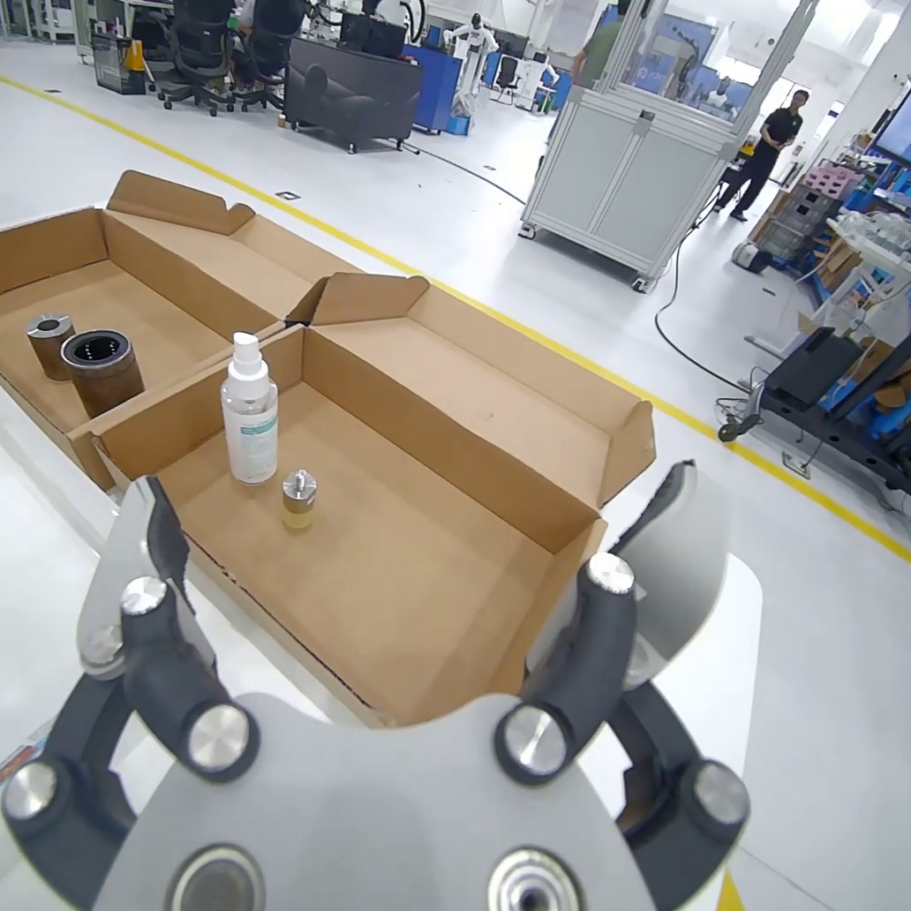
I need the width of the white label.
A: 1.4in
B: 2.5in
A: 1.4in
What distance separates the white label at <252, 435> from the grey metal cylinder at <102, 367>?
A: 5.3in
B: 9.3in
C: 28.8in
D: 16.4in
A: 5.3in
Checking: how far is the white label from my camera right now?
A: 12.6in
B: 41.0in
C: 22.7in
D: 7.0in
A: 12.6in
